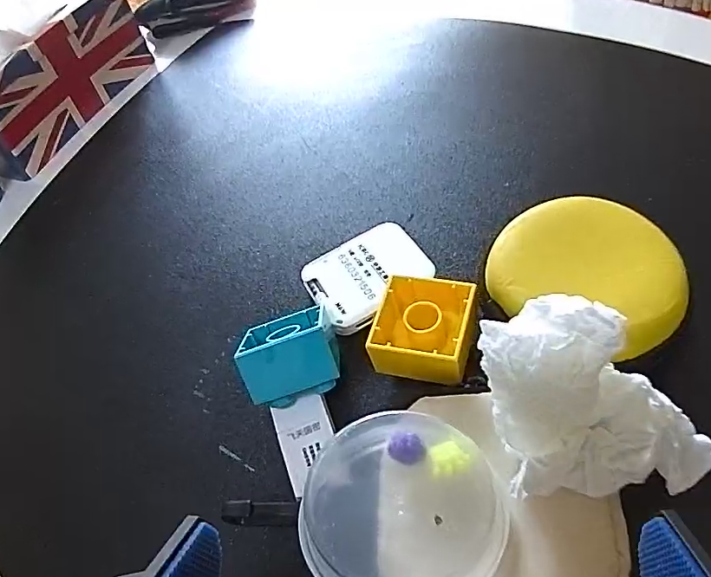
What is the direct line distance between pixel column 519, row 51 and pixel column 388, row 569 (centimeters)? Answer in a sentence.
Pixel column 519, row 51 and pixel column 388, row 569 sit about 31.8 centimeters from each other.

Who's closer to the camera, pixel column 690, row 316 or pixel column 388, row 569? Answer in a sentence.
Of pixel column 690, row 316 and pixel column 388, row 569, the lower depth value goes to pixel column 388, row 569.

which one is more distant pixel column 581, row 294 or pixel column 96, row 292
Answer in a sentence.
Checking pixel column 581, row 294 against pixel column 96, row 292, the farther from the camera turns out to be pixel column 96, row 292.

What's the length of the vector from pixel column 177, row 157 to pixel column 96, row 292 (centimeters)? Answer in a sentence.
A string stretched from pixel column 177, row 157 to pixel column 96, row 292 would measure 10.5 centimeters.

